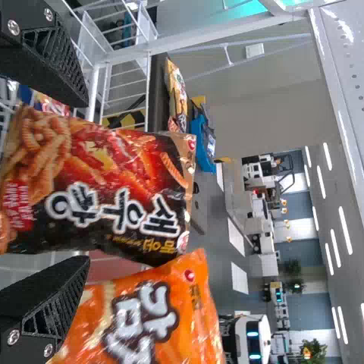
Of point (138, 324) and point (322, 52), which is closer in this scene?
point (138, 324)

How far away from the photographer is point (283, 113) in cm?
204.1

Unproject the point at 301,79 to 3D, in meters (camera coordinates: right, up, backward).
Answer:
(0.743, 0.643, -1.796)

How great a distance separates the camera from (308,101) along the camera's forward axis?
6.344 ft

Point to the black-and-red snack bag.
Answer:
(106, 182)

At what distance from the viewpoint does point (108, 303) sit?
0.891 ft

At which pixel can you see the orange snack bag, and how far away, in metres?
(143, 322), 0.273 metres

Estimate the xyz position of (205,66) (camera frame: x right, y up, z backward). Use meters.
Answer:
(0.160, 0.799, -2.044)

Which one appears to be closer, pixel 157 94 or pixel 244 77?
pixel 157 94

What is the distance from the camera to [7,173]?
29.8 centimetres

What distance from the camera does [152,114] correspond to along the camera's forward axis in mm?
1255

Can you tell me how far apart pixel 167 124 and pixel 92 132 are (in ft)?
3.290

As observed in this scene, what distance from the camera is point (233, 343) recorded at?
3770 millimetres

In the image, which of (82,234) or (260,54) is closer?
(82,234)

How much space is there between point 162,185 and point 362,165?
0.711ft

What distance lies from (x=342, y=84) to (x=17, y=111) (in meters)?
0.369

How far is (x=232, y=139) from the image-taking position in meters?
2.317

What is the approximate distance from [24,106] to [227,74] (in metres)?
1.842

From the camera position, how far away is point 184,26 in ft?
7.483
